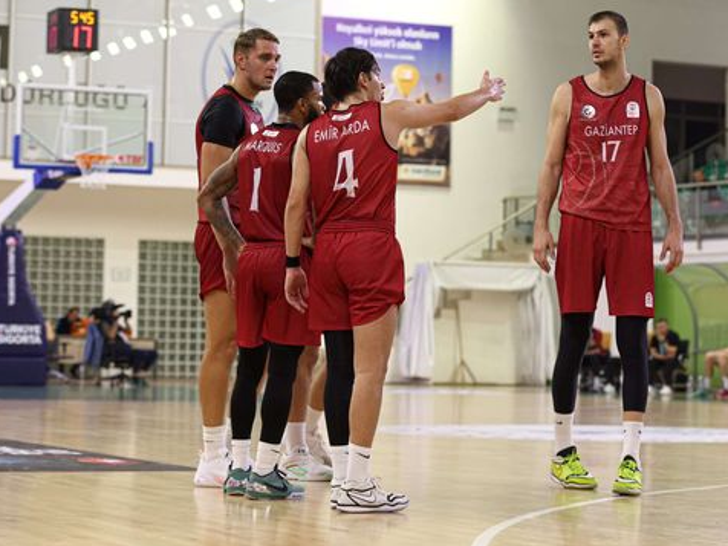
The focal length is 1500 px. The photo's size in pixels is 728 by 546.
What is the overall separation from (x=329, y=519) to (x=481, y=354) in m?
26.3

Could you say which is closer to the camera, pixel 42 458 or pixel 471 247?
pixel 42 458

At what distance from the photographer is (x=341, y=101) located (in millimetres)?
6374

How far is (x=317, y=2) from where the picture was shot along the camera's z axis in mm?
31195

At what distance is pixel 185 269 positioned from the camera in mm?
31087

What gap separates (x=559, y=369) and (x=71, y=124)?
1621cm

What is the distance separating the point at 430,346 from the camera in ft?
99.8

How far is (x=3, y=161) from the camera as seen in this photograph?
2878cm

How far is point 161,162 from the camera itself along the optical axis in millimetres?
29453

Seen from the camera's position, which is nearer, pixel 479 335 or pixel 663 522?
pixel 663 522

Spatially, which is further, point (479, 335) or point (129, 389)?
point (479, 335)

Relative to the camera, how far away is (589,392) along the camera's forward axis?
26.1 meters

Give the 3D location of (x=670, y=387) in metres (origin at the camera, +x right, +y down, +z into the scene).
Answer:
(5.15, 1.93, 25.07)

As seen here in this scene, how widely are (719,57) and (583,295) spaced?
2912 centimetres

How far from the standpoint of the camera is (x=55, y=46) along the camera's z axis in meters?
20.1

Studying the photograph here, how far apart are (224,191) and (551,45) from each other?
1100 inches

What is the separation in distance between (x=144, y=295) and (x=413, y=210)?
6.19 metres

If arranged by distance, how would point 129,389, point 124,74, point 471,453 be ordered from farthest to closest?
point 124,74 > point 129,389 > point 471,453

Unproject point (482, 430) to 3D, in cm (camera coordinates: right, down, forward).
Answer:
(100, 133, 1260)

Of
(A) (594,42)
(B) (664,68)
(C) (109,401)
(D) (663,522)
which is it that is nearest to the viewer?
(D) (663,522)

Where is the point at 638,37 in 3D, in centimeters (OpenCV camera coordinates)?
(629, -540, 3420)

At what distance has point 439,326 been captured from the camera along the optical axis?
3165 centimetres

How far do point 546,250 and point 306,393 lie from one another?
4.45 ft
